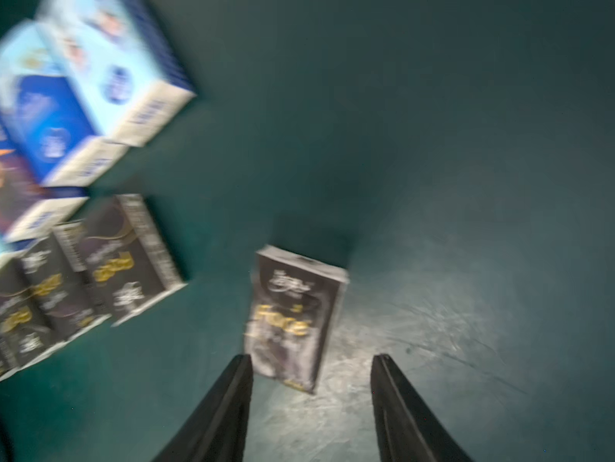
How long does the black pack near 298,286 measure from end to end?
=> 61 mm
Before the grasp: does the black pack near 298,286 fit within a 27 mm grip aperture? Reply YES or NO.
=> NO
Checking: how far is the storage box near 132,85 from my camera right now?
=> 137 mm
Please tell me the depth of the black pack near 298,286 as seen from the camera.
=> 128 mm
